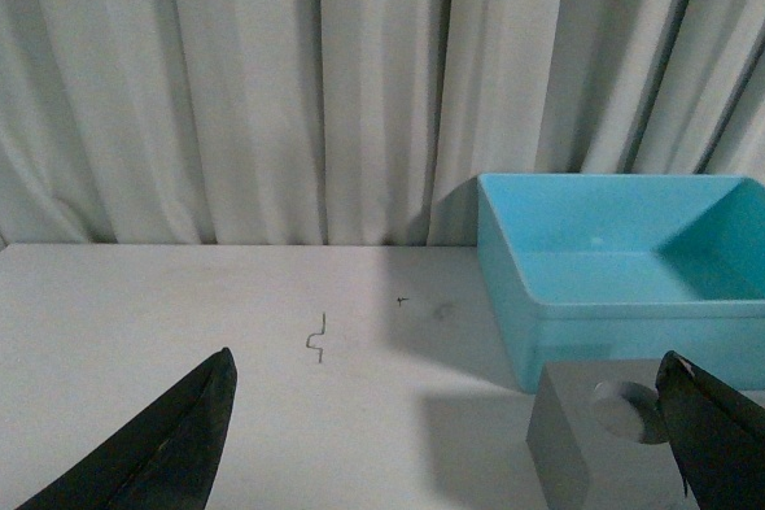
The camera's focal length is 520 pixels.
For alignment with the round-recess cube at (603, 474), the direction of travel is right.
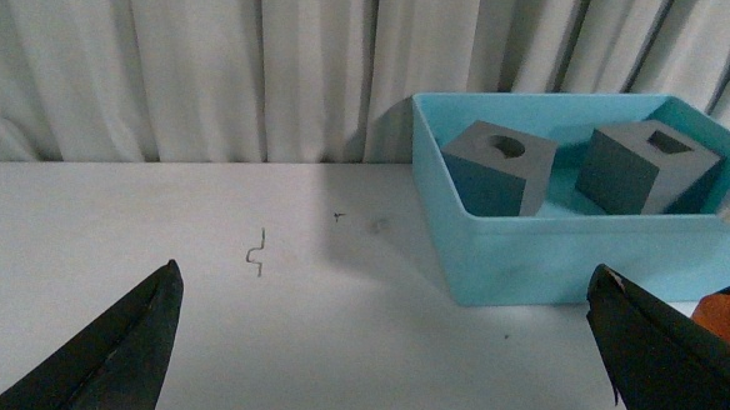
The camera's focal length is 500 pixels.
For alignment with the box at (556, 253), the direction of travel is right.
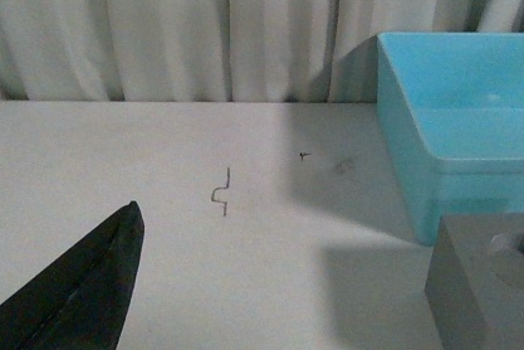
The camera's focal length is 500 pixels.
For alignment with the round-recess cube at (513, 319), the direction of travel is right.
